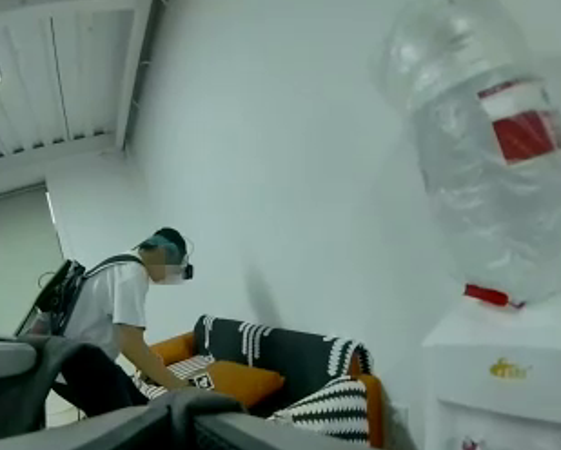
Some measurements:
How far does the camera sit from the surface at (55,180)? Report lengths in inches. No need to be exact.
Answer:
around 92 in
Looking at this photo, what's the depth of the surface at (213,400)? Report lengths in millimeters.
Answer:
around 91 mm
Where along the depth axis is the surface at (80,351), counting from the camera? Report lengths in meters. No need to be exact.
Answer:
around 0.18 m
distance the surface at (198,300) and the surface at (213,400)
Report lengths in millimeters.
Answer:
around 2152 mm
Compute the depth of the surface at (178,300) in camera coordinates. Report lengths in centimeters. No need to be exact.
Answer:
around 244 cm
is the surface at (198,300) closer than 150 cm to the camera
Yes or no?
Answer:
no
